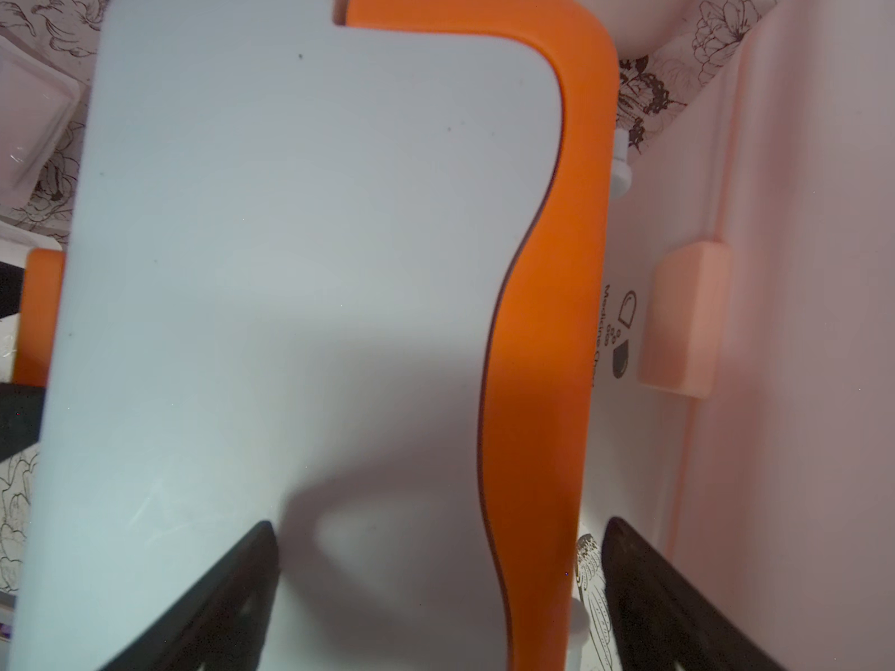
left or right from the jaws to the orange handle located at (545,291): right
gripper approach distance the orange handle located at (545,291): 2.7 cm
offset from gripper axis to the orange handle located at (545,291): 2.6 cm to the right, 5.3 cm up
